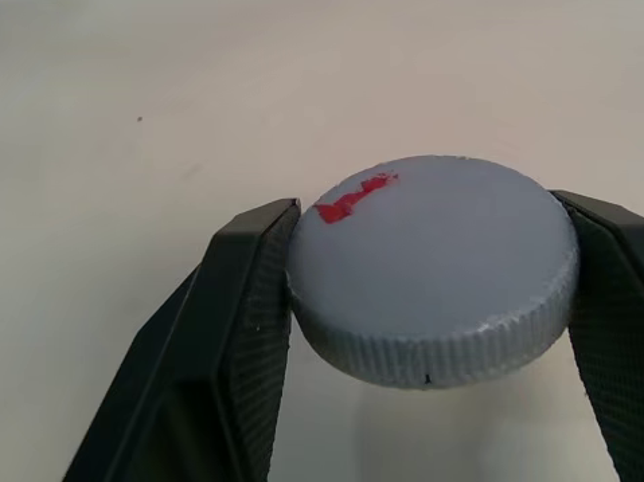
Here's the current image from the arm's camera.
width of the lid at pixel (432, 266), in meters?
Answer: 0.04
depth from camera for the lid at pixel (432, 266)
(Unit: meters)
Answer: 0.08
